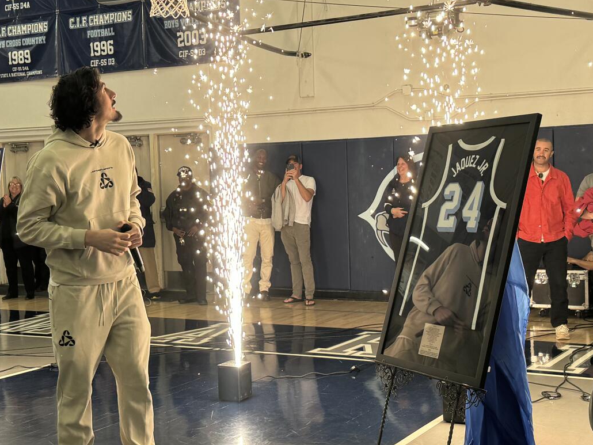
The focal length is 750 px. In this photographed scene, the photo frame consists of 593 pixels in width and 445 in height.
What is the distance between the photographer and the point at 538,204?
7.29m

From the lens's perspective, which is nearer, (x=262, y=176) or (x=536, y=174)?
(x=536, y=174)

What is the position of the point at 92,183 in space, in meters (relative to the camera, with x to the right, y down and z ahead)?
(-0.95, -0.18, 3.54)

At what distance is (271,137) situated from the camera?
11083 mm

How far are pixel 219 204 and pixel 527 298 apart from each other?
7.66 m

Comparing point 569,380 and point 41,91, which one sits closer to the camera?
point 569,380

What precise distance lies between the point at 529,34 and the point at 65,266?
24.5 feet

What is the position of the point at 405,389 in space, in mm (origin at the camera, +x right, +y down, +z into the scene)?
(814, 1246, 5604)

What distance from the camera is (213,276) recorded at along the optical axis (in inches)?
448

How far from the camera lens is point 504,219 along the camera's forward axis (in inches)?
105

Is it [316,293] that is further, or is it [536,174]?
[316,293]

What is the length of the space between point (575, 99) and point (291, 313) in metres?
4.34

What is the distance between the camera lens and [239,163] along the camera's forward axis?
1125 centimetres

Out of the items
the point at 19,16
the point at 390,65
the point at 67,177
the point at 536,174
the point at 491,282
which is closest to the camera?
the point at 491,282

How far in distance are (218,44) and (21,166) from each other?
4.59 meters

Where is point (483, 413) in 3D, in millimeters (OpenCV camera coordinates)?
(782, 795, 3126)

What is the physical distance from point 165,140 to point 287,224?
2.76 metres

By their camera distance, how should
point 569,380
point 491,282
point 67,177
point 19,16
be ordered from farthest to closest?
point 19,16
point 569,380
point 67,177
point 491,282

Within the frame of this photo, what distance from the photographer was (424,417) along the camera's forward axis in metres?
4.89

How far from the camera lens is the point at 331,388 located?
18.6 ft

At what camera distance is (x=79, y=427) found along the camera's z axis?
344 centimetres

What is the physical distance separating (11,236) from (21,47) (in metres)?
3.27

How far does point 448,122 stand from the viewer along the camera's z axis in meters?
9.78
